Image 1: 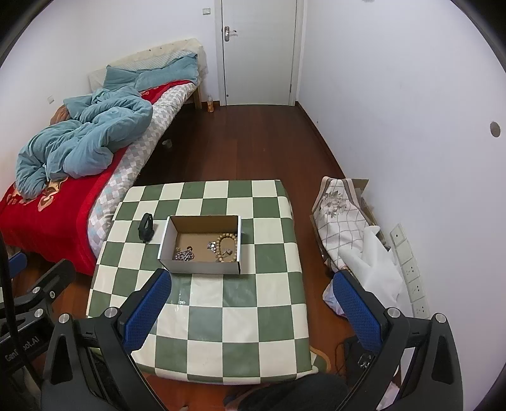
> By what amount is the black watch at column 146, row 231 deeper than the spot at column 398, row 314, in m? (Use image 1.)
0.413 m
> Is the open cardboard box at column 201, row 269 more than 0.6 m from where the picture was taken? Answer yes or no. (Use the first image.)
no
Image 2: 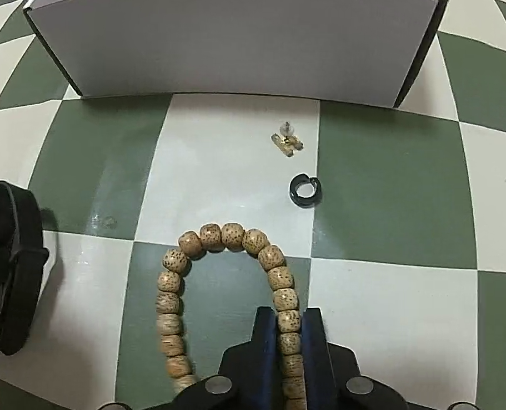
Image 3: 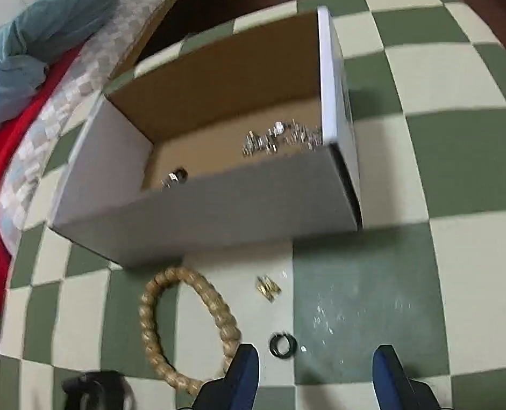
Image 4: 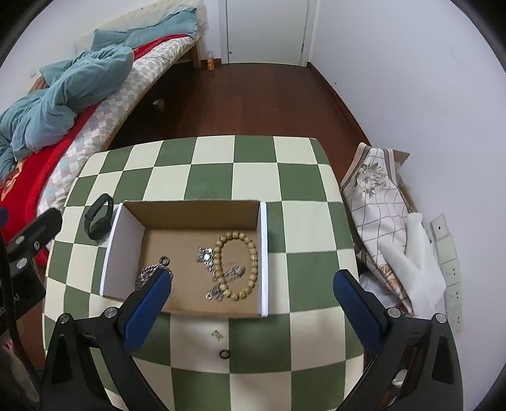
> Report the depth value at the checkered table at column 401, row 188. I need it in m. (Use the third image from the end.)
0.143 m
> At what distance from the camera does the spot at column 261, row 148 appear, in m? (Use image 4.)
0.349 m
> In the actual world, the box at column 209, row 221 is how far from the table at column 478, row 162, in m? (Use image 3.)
0.155 m
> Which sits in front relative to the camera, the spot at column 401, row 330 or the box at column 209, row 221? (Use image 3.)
the spot at column 401, row 330
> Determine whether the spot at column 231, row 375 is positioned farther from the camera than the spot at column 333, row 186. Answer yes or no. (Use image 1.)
no
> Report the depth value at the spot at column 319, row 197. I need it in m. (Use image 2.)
0.144 m
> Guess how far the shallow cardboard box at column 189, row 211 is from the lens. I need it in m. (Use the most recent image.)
0.227 m
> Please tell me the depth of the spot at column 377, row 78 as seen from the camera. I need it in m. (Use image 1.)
0.672 m
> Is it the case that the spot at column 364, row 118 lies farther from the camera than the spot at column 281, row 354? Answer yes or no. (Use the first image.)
yes
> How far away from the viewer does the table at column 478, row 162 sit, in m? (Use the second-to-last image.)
0.159 m
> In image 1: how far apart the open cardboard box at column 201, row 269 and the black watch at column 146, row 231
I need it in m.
0.197 m
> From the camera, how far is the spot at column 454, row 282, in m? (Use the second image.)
0.125 m
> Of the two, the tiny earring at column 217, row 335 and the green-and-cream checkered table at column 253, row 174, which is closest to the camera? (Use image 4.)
the tiny earring
